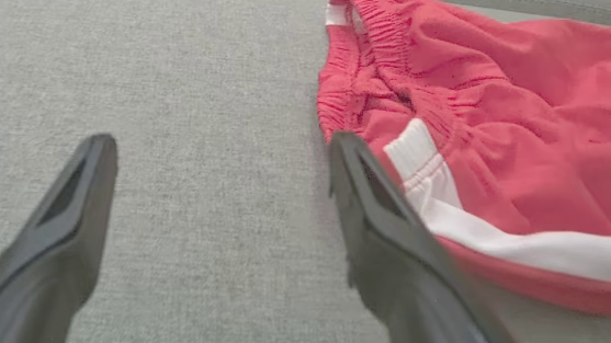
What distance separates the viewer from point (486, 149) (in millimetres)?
219

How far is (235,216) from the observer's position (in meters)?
0.201

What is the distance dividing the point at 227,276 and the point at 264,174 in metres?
0.051

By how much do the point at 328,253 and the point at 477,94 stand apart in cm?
11.0

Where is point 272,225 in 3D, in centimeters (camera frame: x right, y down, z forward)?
(-1.2, 2.0, 20.2)

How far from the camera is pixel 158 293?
0.564 ft

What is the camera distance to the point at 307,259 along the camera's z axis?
0.642ft

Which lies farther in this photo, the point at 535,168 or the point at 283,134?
the point at 283,134

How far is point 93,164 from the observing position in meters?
0.091

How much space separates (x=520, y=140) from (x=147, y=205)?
0.147m

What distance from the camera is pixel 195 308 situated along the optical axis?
172 mm

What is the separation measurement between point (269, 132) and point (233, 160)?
27 millimetres

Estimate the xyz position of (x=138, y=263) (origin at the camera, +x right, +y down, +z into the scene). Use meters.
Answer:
(-0.055, 0.031, 0.177)

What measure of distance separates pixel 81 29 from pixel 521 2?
20.63 inches

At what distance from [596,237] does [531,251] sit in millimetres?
22

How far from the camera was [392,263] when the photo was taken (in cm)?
8.3

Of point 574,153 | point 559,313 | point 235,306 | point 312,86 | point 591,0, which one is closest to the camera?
point 235,306

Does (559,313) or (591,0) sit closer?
(559,313)

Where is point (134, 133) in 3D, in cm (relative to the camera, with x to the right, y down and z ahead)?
(-7.2, -1.6, 21.9)

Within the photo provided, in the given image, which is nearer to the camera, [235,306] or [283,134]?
[235,306]

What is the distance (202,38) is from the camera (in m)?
0.293

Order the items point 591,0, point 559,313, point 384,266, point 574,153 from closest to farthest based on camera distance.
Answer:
point 384,266
point 559,313
point 574,153
point 591,0

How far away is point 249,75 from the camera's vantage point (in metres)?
0.272
